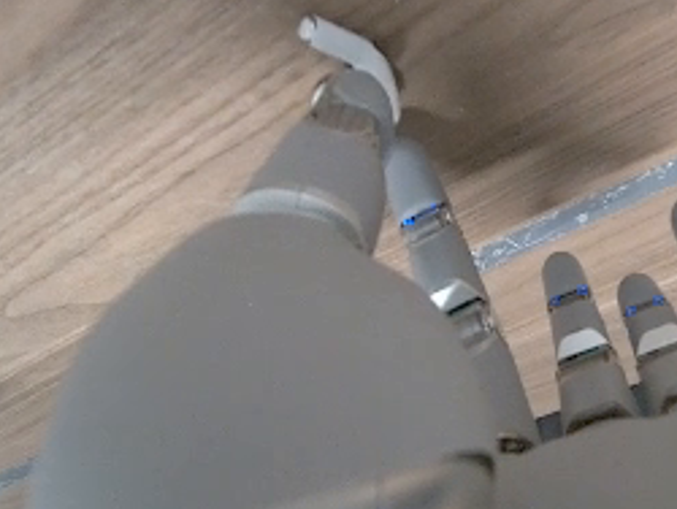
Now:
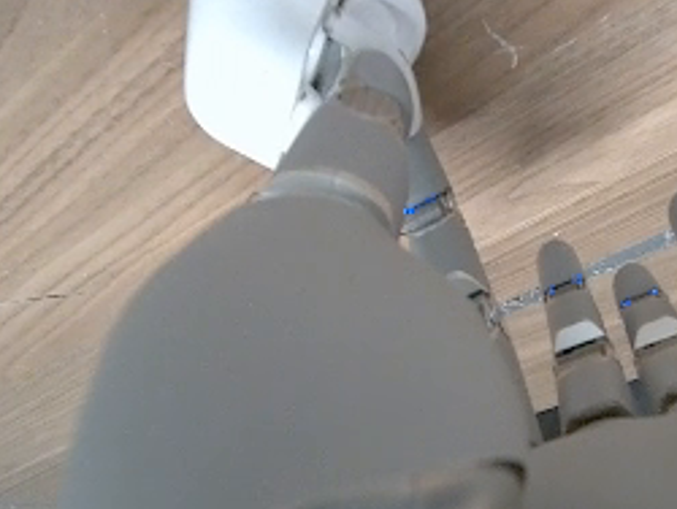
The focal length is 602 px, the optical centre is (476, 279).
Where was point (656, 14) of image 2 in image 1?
out of view
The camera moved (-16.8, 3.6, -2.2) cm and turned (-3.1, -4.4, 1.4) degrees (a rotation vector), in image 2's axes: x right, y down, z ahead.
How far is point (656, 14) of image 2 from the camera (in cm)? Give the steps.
Match in image 1: out of view, so can't triangulate
Estimated depth ≈ 18.3 cm
